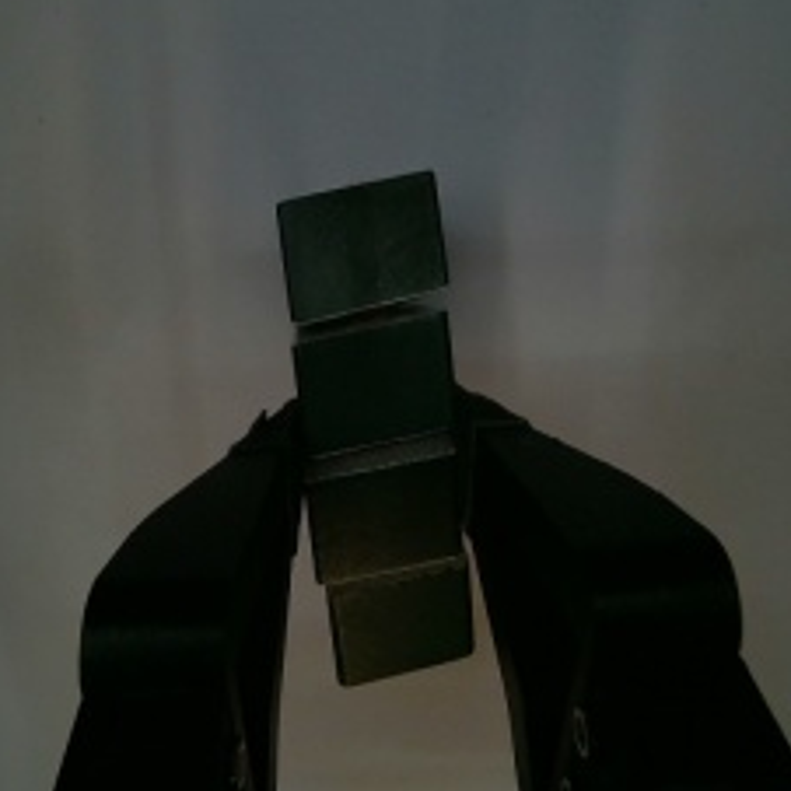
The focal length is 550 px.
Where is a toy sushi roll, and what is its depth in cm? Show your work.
Location: (365, 260)
Edges: (284, 264), (442, 232)
Size in pixels = √((442 - 284)² + (264 - 232)²) = 161 px
Real size ≈ 3.5 cm
Depth = focal length · real size / size in pixels = 550 · 3.5 / 161 = 12.0 cm
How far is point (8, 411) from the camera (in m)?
0.198
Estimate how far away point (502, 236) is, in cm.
17.1
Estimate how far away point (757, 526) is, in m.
0.176
